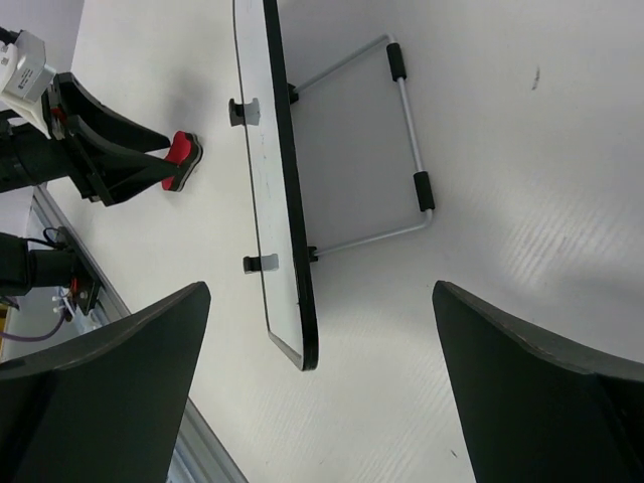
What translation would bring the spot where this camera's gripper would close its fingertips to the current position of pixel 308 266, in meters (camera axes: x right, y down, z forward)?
(-0.004, -0.011, -0.007)

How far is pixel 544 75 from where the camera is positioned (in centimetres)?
22.9

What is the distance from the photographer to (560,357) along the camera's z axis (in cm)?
7.9

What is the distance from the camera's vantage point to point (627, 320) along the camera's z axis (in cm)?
20.1

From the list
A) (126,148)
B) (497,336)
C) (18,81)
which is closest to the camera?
(497,336)

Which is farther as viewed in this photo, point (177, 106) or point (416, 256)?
point (177, 106)

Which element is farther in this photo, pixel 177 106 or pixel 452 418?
pixel 177 106

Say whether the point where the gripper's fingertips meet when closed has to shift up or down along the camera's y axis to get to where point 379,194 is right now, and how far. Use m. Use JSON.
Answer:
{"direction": "up", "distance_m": 0.057}

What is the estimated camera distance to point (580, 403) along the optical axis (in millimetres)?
66

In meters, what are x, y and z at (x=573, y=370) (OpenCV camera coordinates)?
(0.045, 0.022, 0.070)

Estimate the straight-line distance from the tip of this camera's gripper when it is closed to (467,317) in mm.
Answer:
55

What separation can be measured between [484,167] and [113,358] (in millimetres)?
234

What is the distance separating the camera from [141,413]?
9.6 centimetres

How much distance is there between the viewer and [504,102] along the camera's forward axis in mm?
242

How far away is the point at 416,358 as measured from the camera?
27.4 centimetres

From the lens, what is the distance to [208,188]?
440 mm

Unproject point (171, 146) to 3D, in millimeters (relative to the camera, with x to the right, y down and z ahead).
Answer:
(-176, -117, 455)

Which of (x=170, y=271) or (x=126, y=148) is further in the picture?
(x=170, y=271)

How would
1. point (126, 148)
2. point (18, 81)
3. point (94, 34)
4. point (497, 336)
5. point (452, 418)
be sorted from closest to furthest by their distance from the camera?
point (497, 336) < point (452, 418) < point (18, 81) < point (126, 148) < point (94, 34)

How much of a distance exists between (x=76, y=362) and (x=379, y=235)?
0.783ft

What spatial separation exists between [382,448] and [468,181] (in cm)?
20.1

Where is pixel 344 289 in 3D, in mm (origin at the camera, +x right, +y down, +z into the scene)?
(17, 34, 315)

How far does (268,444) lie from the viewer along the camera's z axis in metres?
0.366

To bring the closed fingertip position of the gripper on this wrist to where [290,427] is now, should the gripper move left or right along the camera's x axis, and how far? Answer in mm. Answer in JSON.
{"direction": "left", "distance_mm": 28}

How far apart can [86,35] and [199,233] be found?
1.733 feet

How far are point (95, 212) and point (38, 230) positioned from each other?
11.50 inches

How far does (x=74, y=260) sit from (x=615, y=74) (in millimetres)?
729
